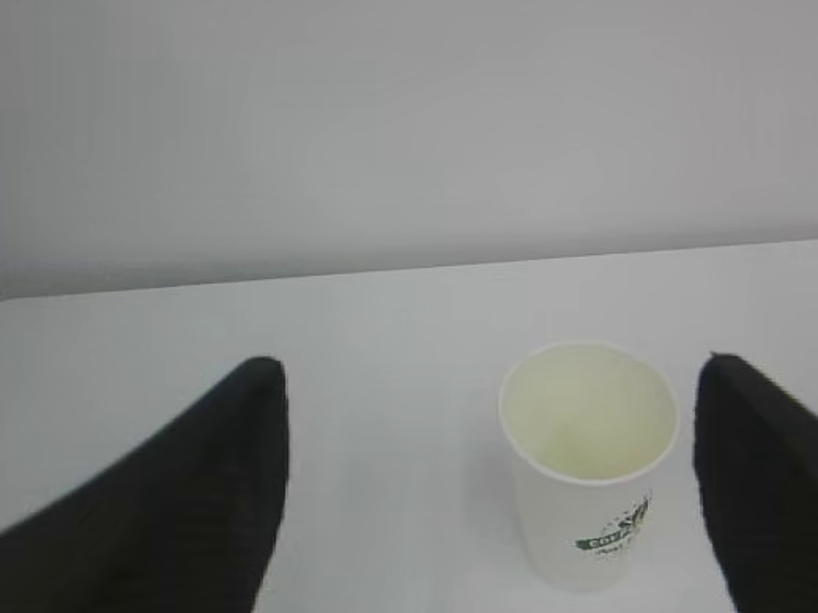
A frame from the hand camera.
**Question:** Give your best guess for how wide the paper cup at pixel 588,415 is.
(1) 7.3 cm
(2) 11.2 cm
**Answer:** 1

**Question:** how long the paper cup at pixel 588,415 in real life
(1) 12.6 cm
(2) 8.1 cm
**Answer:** 1

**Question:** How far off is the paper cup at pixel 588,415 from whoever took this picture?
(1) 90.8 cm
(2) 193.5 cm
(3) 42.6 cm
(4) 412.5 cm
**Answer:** 3

